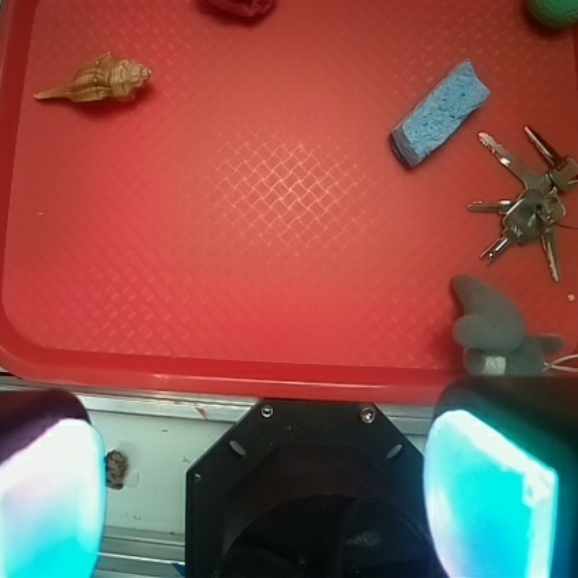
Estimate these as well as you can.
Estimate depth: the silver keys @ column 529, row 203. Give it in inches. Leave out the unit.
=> 11.5
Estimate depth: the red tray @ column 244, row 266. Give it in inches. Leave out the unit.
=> 11.8
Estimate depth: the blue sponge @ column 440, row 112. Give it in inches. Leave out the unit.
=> 11.2
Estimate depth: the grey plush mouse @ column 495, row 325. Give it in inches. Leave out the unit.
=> 9.9
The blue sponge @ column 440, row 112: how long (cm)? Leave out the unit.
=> 7.5
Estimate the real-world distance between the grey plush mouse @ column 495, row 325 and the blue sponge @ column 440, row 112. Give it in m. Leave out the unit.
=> 0.137
